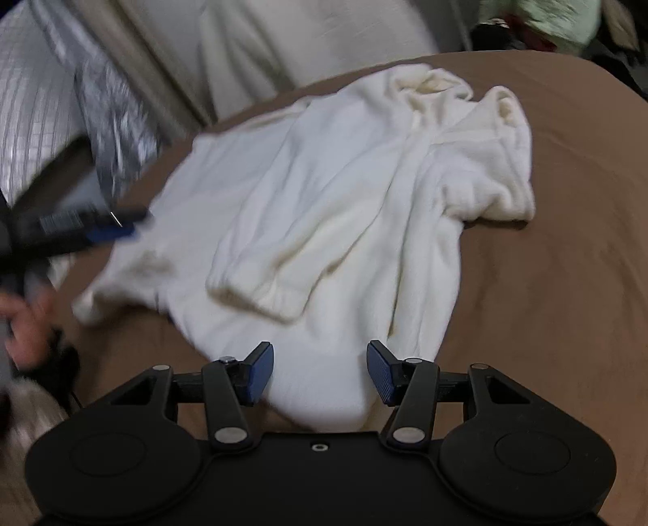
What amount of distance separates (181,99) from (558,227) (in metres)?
1.662

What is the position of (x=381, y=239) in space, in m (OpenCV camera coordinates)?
(0.046, -0.031, 0.229)

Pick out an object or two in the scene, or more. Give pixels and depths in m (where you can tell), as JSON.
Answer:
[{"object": "cream garment", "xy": [307, 41], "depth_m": 0.778}, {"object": "silver quilted cover", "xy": [109, 121], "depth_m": 1.018}, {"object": "brown table", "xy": [546, 263], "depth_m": 0.176}, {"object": "white fleece sweater", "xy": [324, 194], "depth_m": 0.249}, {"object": "cuff", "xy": [259, 291]}]

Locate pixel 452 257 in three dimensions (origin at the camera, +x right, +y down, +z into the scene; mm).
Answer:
(92, -15, 198)

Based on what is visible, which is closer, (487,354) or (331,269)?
(487,354)

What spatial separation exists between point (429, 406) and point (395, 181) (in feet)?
0.744

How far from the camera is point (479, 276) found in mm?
194

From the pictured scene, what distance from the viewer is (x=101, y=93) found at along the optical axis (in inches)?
36.57

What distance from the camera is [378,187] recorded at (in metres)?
0.254

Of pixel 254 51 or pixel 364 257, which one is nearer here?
pixel 364 257

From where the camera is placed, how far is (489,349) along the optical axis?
162mm

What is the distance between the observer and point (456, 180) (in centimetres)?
22.1

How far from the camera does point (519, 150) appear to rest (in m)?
0.223

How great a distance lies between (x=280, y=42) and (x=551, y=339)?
1093 millimetres

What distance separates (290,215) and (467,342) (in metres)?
0.189

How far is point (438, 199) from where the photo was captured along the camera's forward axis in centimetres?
22.0

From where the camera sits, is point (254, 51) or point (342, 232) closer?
point (342, 232)

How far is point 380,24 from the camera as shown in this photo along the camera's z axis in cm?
71.4
